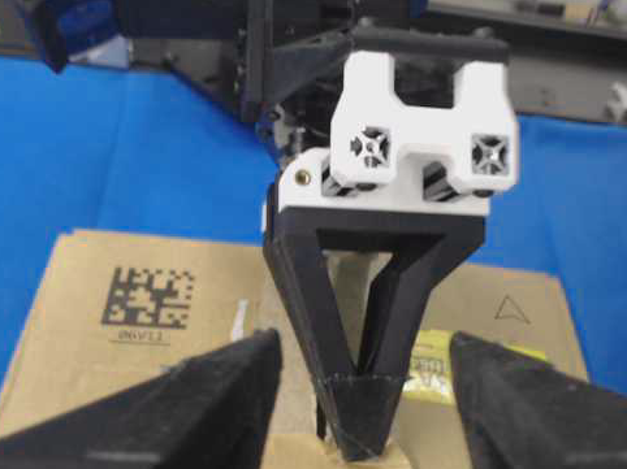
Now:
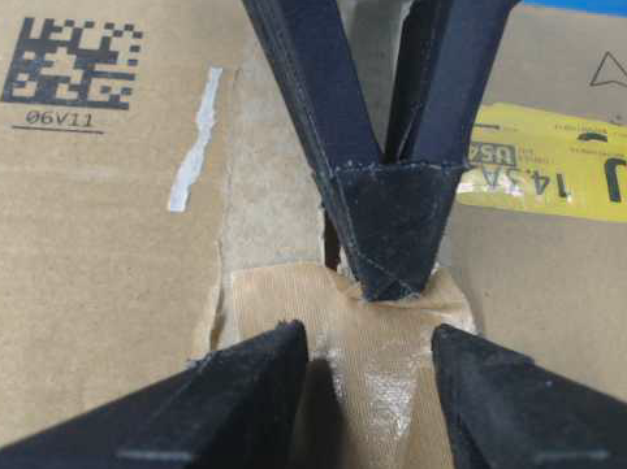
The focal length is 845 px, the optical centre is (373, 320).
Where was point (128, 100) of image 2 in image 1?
[185, 323]
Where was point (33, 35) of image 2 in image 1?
[121, 279]
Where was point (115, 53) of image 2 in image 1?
[176, 291]
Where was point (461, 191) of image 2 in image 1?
[406, 389]
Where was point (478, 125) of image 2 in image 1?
[418, 344]
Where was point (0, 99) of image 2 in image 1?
[101, 322]
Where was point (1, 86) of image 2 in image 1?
[101, 313]
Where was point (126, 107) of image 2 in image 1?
[185, 327]
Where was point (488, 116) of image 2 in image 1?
[425, 338]
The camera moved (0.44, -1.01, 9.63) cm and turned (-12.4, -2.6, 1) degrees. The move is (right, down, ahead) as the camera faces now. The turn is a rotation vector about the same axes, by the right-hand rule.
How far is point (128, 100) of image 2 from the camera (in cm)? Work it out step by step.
In image 1: (185, 323)
Lens distortion: small
Without the rotation = (185, 323) rotated by (12.4, 2.6, -1) degrees = (220, 141)
Parallax in x = 220 - 128 = 92 px
Pixels from centre = 220 - 373 = -153 px
Depth = (focal length * move right - pixels from centre * move ahead) / parallax = (845 * 0.44 - (-153) * 9.63) / 92 = (371.8 - (-1473.39)) / 92 = 1845.19 / 92 = 20.1 cm
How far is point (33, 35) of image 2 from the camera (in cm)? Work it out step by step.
In image 1: (121, 279)
Lens distortion: small
Without the rotation = (121, 279) rotated by (12.4, 2.6, -1) degrees = (152, 97)
Parallax in x = 152 - 33 = 119 px
Pixels from centre = 152 - 373 = -221 px
Depth = (focal length * move right - pixels from centre * move ahead) / parallax = (845 * 0.44 - (-221) * 9.63) / 119 = (371.8 - (-2128.23)) / 119 = 2500.03 / 119 = 21.0 cm
